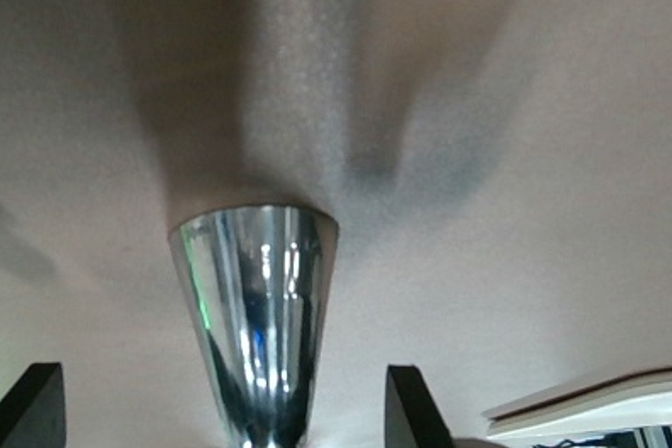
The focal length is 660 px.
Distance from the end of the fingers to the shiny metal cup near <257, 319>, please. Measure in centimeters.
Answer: approx. 4 cm
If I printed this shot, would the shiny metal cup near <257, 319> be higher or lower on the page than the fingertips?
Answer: higher
